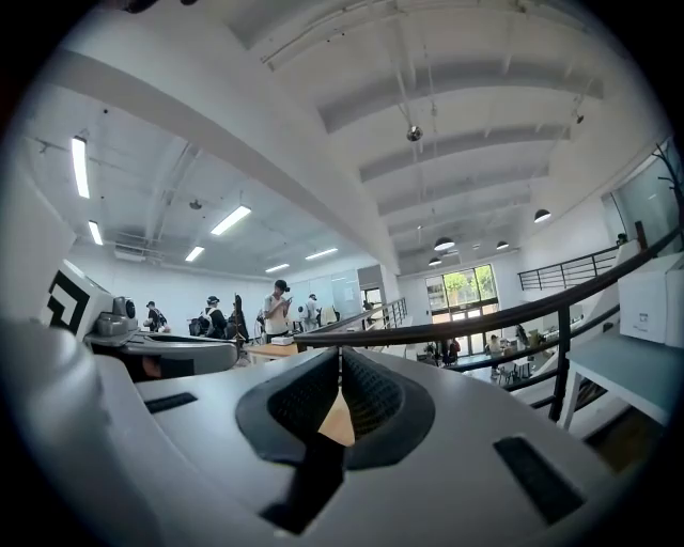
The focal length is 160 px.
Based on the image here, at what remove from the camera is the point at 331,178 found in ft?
6.269

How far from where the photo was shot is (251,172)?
3.188ft

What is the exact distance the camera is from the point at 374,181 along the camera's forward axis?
3362mm

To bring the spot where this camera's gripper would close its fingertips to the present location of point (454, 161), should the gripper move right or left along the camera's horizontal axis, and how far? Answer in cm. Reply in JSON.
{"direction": "right", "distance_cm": 252.6}

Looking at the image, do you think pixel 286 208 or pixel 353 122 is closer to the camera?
pixel 353 122

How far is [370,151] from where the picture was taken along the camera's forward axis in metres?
2.614

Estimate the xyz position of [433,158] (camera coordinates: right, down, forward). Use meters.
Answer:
(1.796, -2.181, 2.553)

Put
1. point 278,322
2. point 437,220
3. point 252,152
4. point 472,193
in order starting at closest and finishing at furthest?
point 252,152, point 278,322, point 472,193, point 437,220

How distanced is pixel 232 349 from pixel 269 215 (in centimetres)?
445.1

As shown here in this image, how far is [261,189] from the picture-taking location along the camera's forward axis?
2.986 metres

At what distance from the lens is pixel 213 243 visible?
452.8cm

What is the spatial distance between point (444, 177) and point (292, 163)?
3906 mm

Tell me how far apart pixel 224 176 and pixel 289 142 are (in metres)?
2.213

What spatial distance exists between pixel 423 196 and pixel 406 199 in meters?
0.477

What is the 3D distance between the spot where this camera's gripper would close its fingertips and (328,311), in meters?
3.423

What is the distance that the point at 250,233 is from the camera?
4.578m

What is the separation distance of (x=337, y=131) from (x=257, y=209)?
260.8 centimetres

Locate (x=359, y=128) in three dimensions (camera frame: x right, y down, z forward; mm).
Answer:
(287, -2270, 2107)

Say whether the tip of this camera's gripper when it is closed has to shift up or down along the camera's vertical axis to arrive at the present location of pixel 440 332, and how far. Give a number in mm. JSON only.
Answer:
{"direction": "down", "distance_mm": 241}

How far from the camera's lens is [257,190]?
2.982m

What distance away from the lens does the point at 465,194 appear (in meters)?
3.697

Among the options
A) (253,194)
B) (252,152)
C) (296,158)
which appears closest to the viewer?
(252,152)

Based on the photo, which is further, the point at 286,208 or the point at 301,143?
the point at 286,208

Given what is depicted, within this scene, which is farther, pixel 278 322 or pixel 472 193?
pixel 472 193

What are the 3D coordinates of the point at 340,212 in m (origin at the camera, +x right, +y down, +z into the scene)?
(-0.017, -0.703, 1.904)

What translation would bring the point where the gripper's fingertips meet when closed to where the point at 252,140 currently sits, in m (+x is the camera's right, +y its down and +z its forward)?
(-0.568, -0.888, 0.692)

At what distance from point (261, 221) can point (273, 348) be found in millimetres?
3627
